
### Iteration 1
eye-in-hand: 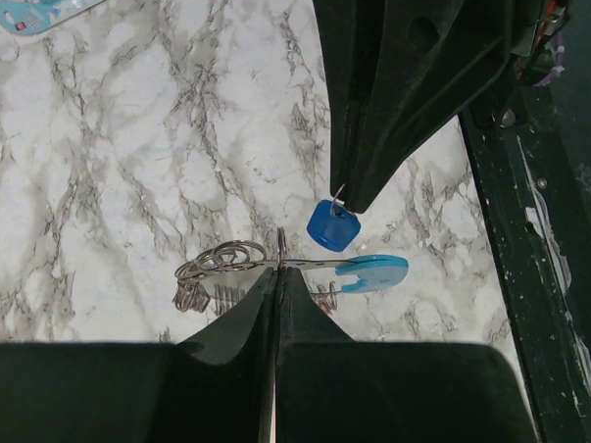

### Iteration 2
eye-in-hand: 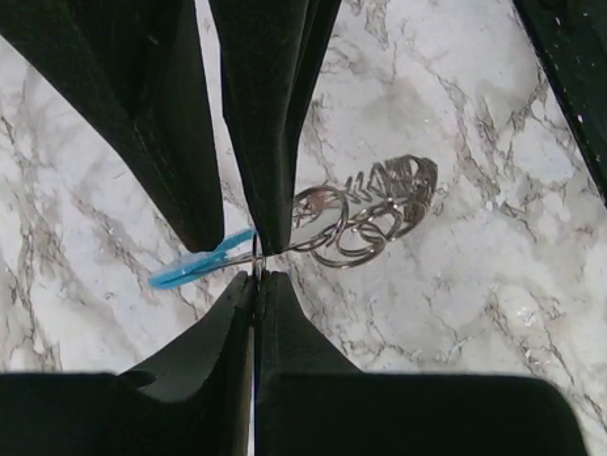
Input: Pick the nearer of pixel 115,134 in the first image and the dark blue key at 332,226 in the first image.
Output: dark blue key at 332,226 in the first image
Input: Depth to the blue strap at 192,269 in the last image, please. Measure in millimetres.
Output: 444
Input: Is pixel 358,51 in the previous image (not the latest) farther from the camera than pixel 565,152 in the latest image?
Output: No
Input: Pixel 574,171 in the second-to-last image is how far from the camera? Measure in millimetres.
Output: 480
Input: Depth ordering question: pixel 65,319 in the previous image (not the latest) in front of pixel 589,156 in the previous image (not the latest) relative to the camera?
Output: Yes
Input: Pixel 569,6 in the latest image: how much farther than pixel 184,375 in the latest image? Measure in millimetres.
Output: 352
